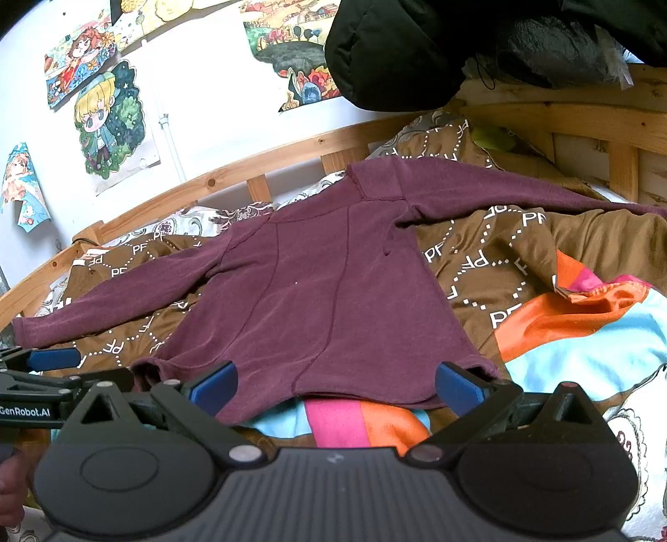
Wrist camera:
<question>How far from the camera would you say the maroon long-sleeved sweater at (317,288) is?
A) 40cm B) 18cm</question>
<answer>A) 40cm</answer>
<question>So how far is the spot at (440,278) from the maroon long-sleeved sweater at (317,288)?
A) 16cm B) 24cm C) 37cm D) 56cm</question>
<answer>A) 16cm</answer>
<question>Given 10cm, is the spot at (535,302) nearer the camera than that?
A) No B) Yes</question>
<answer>A) No</answer>
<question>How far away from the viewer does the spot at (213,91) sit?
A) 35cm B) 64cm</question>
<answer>B) 64cm</answer>
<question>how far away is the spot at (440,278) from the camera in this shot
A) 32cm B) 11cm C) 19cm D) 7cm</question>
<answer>A) 32cm</answer>
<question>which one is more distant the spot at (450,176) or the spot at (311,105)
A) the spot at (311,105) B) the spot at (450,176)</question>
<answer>A) the spot at (311,105)</answer>
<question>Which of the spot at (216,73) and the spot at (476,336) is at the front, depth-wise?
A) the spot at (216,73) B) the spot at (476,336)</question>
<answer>B) the spot at (476,336)</answer>
